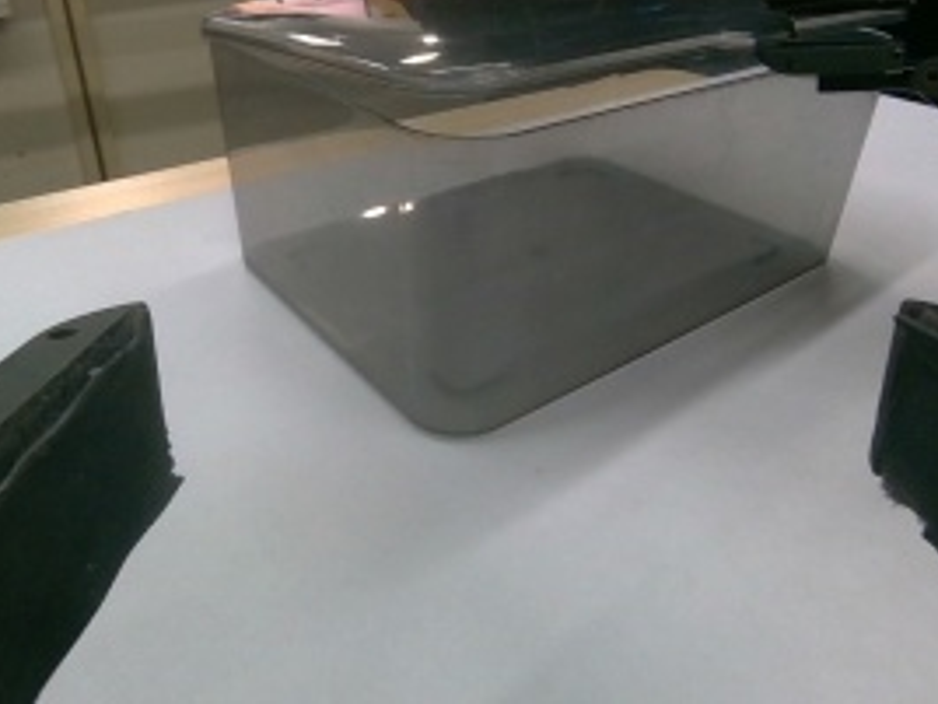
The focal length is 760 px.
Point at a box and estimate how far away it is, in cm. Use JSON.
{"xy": [537, 176], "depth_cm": 20.0}
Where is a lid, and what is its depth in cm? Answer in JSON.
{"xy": [477, 33], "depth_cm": 25.3}
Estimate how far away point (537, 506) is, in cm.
21.3
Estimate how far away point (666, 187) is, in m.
0.237
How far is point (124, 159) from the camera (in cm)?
147.6
